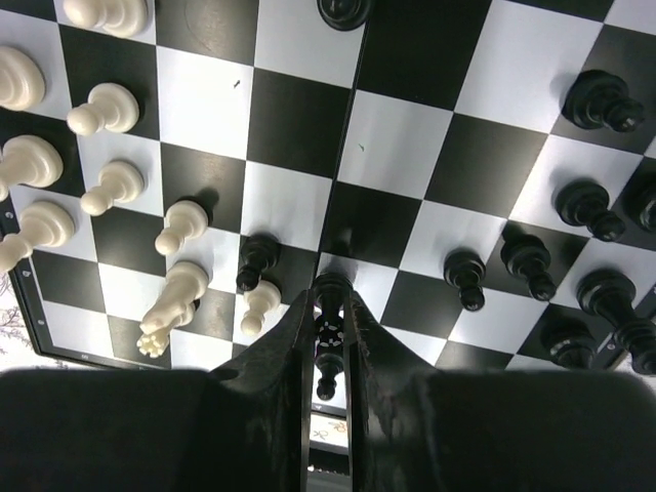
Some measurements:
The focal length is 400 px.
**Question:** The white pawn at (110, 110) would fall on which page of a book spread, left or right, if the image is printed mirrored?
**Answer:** right

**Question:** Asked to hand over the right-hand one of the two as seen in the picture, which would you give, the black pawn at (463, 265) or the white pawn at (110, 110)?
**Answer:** the black pawn

